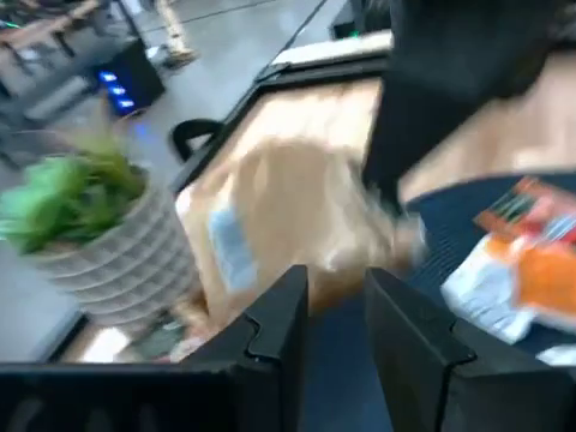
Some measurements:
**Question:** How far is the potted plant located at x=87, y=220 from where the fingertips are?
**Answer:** about 27.4 centimeters

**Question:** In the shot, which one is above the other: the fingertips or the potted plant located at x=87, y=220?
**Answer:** the potted plant located at x=87, y=220

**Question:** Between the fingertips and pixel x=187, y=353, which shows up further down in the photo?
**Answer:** pixel x=187, y=353

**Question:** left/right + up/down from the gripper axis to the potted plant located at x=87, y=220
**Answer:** 18.8 centimeters to the left / 5.1 centimeters down

